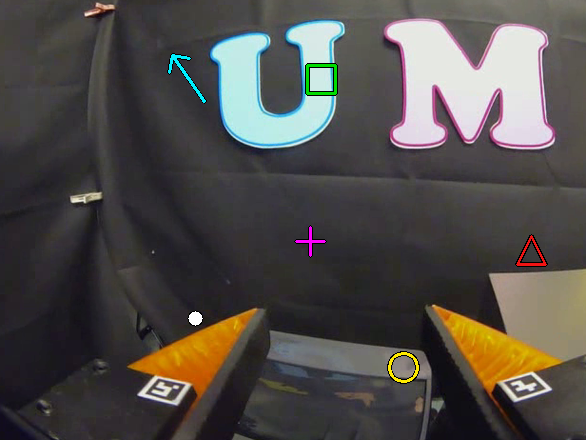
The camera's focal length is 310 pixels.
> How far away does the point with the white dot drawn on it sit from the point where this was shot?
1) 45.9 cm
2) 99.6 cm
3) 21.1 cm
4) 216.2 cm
2
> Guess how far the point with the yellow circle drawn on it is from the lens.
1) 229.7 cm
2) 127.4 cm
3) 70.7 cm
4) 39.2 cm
4
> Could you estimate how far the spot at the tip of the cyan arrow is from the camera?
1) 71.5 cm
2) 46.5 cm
1
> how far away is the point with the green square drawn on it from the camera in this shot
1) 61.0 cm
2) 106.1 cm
1
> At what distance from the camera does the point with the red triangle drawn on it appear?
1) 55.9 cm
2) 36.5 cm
1
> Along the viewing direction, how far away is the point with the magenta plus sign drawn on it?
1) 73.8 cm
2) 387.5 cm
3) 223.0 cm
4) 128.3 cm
1
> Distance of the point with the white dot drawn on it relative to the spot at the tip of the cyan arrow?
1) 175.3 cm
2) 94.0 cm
2
